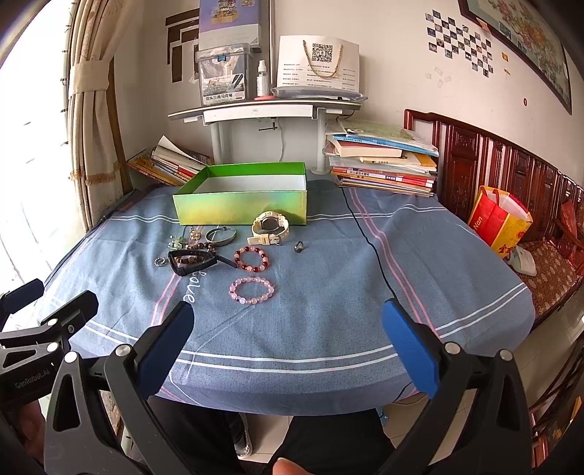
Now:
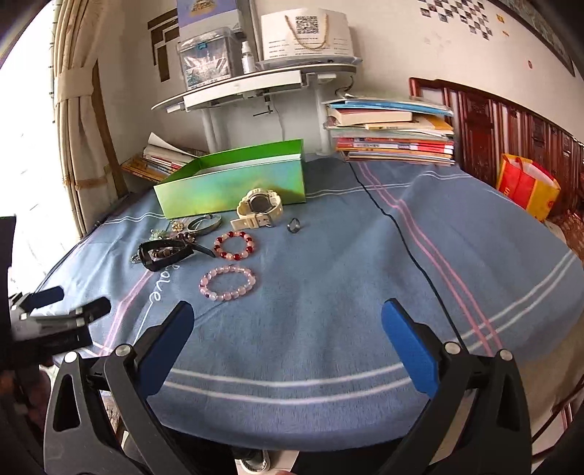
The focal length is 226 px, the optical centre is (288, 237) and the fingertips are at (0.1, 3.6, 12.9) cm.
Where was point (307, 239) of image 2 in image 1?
[309, 259]
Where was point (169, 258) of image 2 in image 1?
[196, 266]
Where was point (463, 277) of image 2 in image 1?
[422, 299]
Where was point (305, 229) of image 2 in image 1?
[306, 250]
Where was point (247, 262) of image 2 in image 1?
[264, 274]
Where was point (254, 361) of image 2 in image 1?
[280, 346]
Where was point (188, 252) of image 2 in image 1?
[213, 262]
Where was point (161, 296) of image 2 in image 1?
[195, 298]
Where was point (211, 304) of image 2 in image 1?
[242, 307]
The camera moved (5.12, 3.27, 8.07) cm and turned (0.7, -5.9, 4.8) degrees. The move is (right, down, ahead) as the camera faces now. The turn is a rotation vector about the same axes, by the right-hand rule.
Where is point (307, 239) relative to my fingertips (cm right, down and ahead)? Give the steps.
Match in image 1: (309, 259)
Lens distortion: small
With the camera's turn undone = (309, 259) rotated by (-0.7, 5.9, -4.8) degrees = (335, 259)
Parallax in x = 335 - 307 = 28 px
Pixels from centre = 335 - 288 = 47 px
Depth = (focal length * move right - pixels from centre * move ahead) / parallax = (226 * 5.12 - 47 * 8.07) / 28 = (1157.12 - 379.29) / 28 = 777.83 / 28 = 27.8 cm
Right of the camera = (x - centre x) * depth / focal length = (307 - 288) * 27.8 / 226 = 2.3 cm
Down from the camera = (y - centre y) * depth / focal length = (239 - 237) * 27.8 / 226 = 0.2 cm
Offset = (right, down, depth) - fingertips = (2.3, 0.2, 27.8) - (0.1, 3.6, 12.9) = (2.2, -3.4, 14.9) cm
Between the fingers? no
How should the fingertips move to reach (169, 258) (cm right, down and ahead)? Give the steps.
Match in image 1: (196, 266)
Lens distortion: too large to triangulate
Depth by eye: about 26.5 cm
Right of the camera: about -15.7 cm
Down from the camera: about 2.8 cm
Offset = (right, down, depth) - fingertips = (-15.7, 2.8, 26.5) - (0.1, 3.6, 12.9) = (-15.8, -0.8, 13.6) cm
Between the fingers? no
